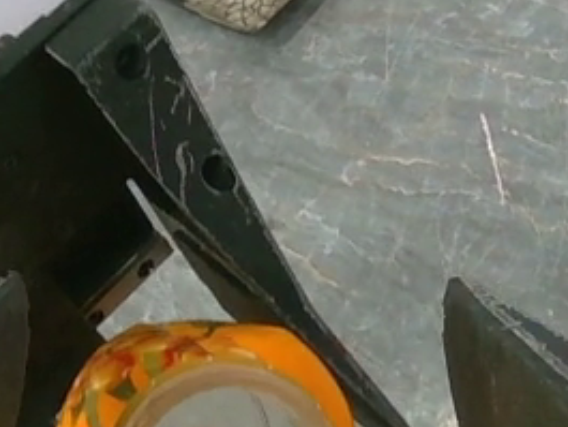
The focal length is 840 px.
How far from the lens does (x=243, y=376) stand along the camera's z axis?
15.9 cm

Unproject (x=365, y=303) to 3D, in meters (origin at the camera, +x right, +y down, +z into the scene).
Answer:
(0.051, 0.057, 0.540)

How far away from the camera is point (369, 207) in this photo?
565mm

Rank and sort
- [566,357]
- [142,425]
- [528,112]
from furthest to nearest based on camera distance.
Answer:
[528,112], [142,425], [566,357]

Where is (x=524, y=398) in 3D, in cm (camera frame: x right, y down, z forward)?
(3.0, 2.3, 10.9)

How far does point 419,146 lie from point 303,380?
0.421m

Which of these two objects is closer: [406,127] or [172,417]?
[172,417]

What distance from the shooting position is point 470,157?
1.813 feet

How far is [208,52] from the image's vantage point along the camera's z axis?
67.7 cm

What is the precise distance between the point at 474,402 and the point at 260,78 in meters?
0.534

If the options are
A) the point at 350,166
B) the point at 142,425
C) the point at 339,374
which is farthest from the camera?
the point at 350,166

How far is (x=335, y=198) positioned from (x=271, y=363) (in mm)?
417

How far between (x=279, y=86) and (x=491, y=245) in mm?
207

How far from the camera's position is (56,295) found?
7.59 inches

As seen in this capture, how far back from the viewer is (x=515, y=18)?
0.581 metres

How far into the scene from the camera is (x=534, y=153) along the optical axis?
1.762 feet

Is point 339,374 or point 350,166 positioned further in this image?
point 350,166

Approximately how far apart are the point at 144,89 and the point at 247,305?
60mm

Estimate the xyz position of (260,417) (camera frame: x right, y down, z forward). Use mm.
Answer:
(-5, 39, 163)

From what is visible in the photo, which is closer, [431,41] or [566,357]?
[566,357]

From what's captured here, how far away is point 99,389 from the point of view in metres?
0.162

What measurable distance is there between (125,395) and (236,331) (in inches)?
1.11

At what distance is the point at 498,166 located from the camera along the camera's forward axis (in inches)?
21.36
